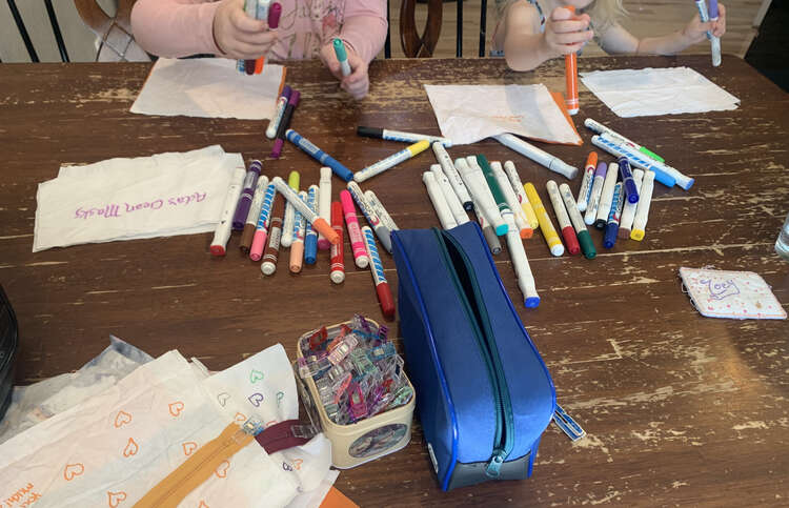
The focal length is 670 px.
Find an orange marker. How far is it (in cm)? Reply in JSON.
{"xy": [571, 77], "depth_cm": 76.3}
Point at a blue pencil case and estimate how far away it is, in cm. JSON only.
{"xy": [469, 359], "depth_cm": 40.8}
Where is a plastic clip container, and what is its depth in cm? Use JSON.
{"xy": [362, 430], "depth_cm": 41.2}
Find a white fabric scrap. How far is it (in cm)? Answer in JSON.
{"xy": [659, 90], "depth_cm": 83.4}
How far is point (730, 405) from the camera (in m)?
0.477
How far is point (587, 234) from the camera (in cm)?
59.6
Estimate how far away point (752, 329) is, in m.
0.531
